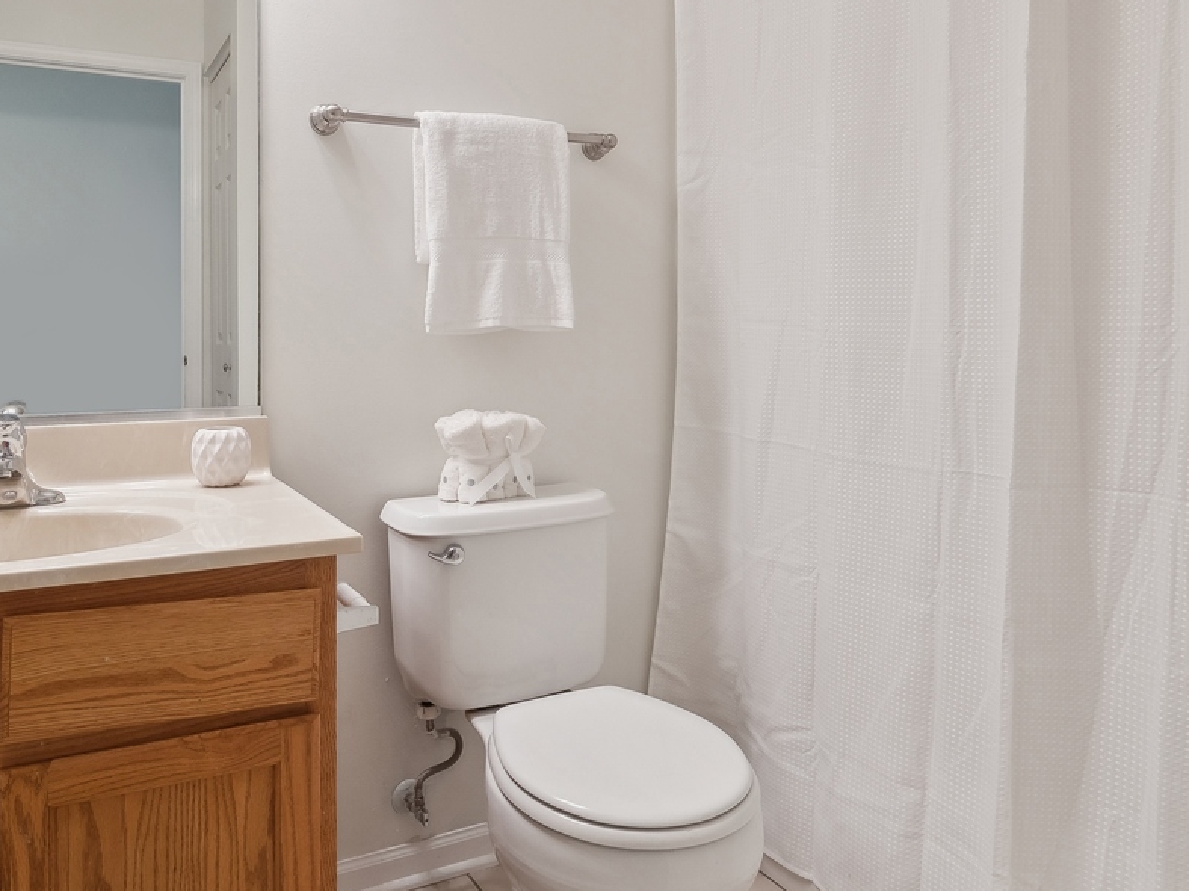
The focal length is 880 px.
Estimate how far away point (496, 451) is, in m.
1.58
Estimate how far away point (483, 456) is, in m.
1.58
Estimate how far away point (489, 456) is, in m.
1.58
